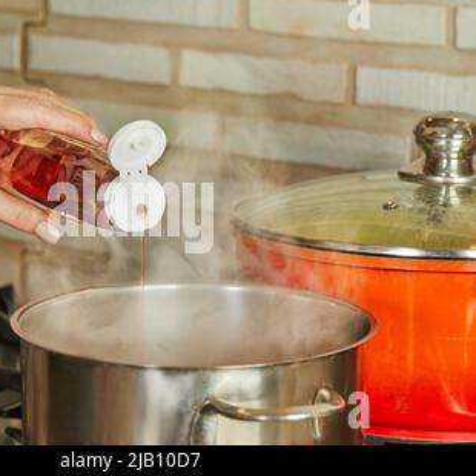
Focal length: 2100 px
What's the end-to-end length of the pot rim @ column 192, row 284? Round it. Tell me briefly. Approximately 0.2 metres.
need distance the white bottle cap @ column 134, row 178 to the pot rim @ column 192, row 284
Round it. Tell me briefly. Straight line: 0.1 metres.
